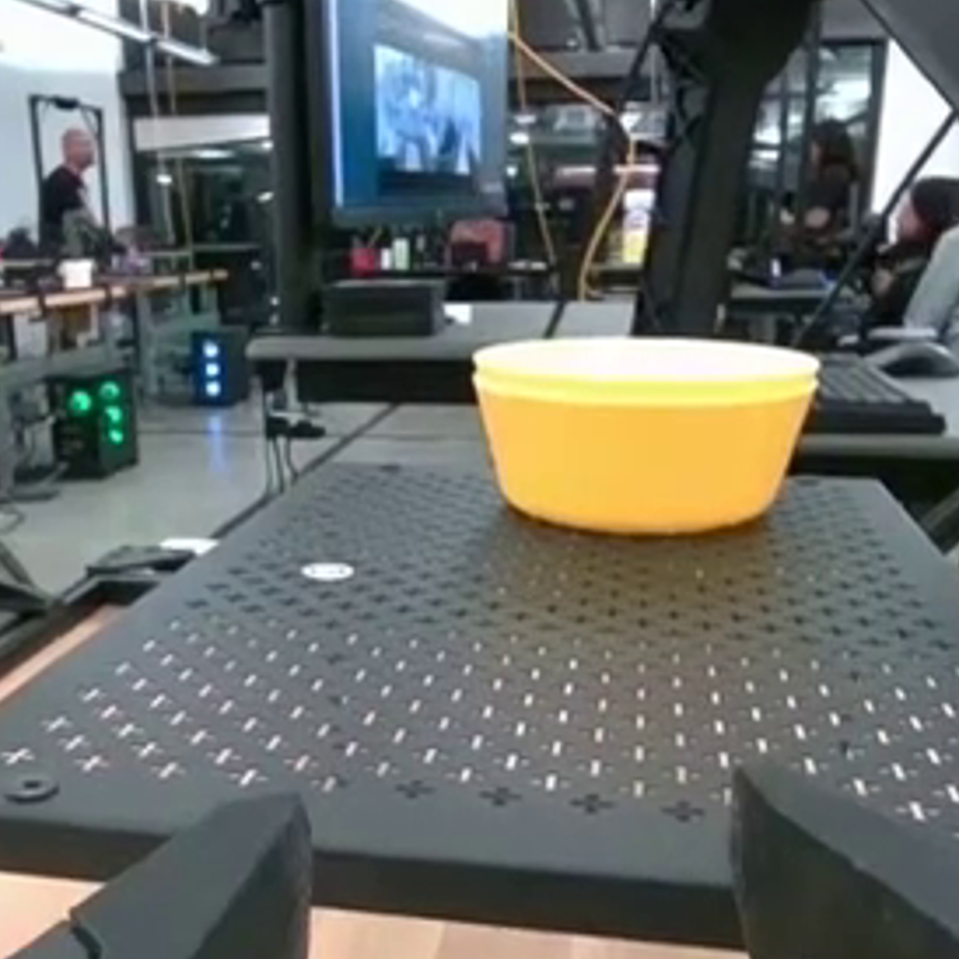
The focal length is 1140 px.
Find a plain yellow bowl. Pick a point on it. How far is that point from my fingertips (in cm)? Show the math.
Where the fingertips would meet: at (510, 807), depth ~ 11.0 cm
Plain yellow bowl: at (642, 425), depth ~ 36.4 cm
Forward = object depth - fingertip depth = 36.4 - 11.0 = 25.4 cm
Right of the fingertips ~ 6.6 cm
Down from the fingertips ~ -7.8 cm
Straight-line distance = sqrt(forward**2 + right**2 + down**2) = sqrt(25.4**2 + 6.6**2 + (-7.8)**2) = 27.4 cm
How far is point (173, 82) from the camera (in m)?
4.518
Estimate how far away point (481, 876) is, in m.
0.183
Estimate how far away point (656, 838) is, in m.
0.188
